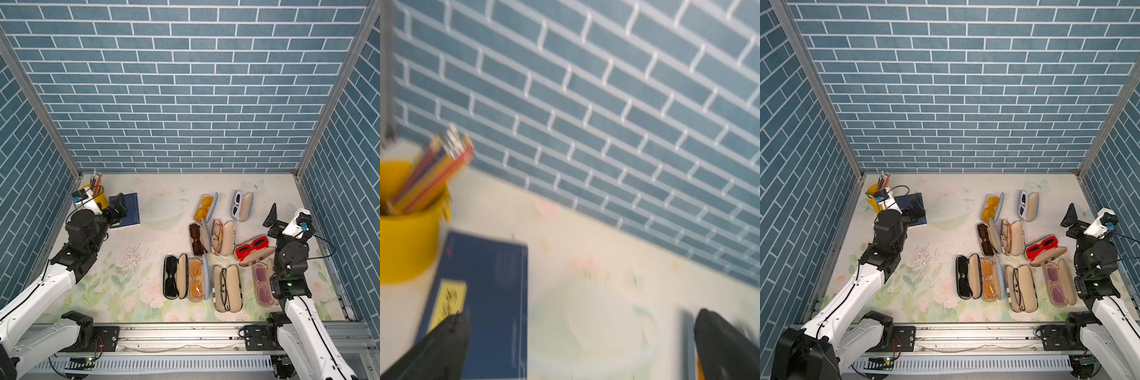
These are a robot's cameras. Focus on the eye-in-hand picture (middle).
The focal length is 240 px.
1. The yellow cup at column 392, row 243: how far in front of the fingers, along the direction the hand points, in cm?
14.4 centimetres
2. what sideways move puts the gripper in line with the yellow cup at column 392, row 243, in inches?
8.2 inches to the left
